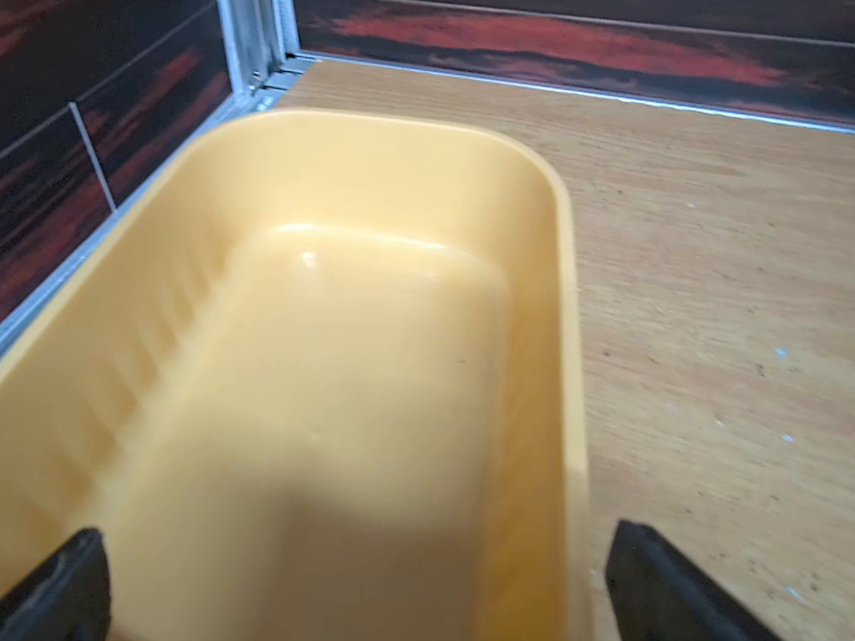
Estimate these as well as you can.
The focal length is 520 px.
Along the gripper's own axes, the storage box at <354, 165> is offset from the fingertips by 0.1 centimetres right, 1.0 centimetres up and 18.5 centimetres forward.
